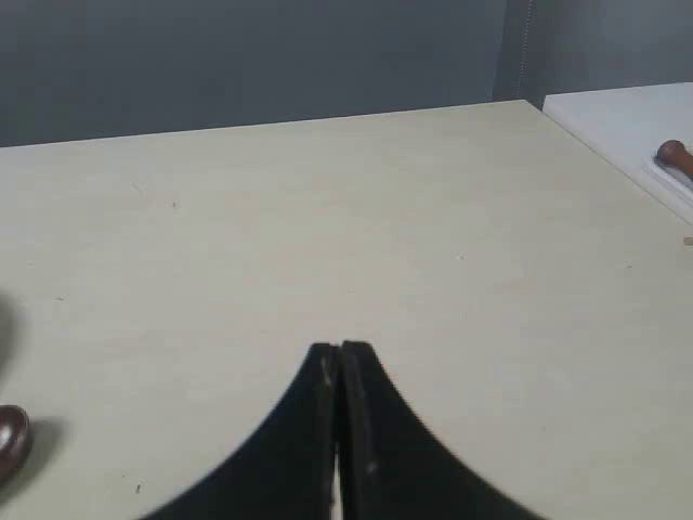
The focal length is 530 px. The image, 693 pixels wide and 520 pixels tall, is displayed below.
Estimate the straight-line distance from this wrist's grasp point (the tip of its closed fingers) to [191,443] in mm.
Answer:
215

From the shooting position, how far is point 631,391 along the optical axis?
32.2cm

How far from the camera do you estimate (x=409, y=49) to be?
90.1 cm

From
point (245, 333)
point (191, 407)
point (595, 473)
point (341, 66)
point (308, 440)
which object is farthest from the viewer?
point (341, 66)

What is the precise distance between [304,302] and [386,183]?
18.9 cm

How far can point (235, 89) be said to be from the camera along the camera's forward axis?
0.86m

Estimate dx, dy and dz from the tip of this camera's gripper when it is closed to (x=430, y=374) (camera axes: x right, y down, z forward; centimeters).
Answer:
(5.4, 5.4, 21.5)

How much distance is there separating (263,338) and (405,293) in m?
0.11

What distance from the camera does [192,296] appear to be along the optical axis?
15.82 inches

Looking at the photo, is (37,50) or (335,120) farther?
(37,50)

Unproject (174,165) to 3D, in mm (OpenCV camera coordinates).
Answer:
(-183, -78, 578)

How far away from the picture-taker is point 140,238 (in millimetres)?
467

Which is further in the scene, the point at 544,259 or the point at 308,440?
the point at 544,259

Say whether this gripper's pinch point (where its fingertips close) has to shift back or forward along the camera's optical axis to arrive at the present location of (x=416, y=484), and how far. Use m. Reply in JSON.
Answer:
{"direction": "back", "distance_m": 0.054}

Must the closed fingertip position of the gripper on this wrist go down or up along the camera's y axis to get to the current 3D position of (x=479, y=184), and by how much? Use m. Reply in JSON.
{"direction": "up", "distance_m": 0.084}

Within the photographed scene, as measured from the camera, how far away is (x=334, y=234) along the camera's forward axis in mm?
463

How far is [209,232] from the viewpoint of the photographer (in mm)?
471

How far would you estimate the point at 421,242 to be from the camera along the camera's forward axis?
45.0 centimetres

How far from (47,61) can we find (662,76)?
1.07 metres

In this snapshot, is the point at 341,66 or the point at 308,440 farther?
the point at 341,66

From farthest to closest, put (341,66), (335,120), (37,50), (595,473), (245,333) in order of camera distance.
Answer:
1. (341,66)
2. (37,50)
3. (335,120)
4. (245,333)
5. (595,473)

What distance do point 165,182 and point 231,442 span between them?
32.4 centimetres

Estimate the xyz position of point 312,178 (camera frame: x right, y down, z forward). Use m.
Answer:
(-0.033, -0.061, 0.547)

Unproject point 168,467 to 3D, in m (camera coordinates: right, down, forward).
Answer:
(-0.094, 0.123, 0.288)

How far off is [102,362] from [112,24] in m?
0.59

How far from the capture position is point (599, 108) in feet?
2.10

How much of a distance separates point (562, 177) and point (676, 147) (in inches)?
3.93
